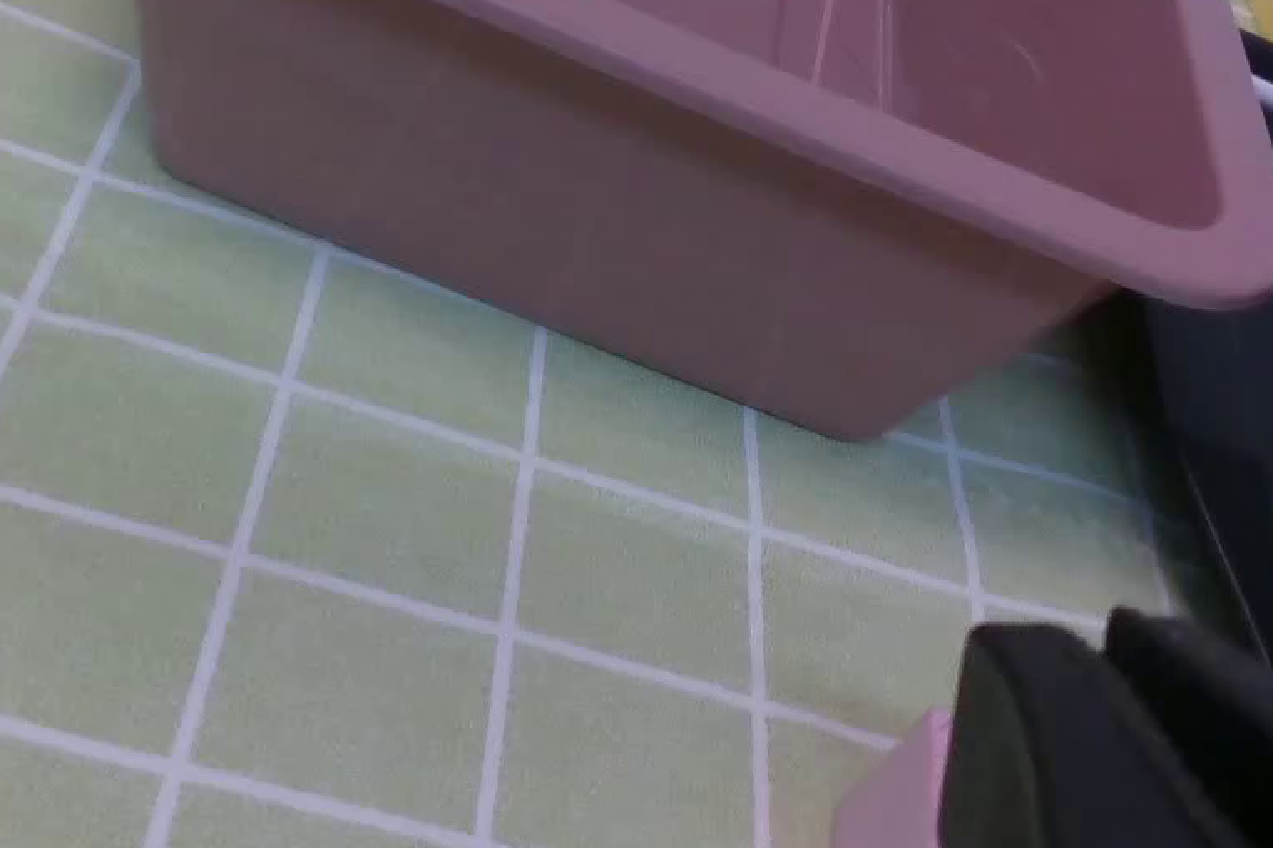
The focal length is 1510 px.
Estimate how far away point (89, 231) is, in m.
0.284
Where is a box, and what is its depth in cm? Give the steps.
Location: (593, 171)
Opposite edges: (143, 88), (1247, 88)
Size in the image = 1247 − 143 = 1104 px
True size ≈ 20.6 cm
Depth = focal length × true size / size in the image = 1510 × 20.6 / 1104 = 28.2 cm
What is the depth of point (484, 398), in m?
0.289
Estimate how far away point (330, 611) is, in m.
0.246
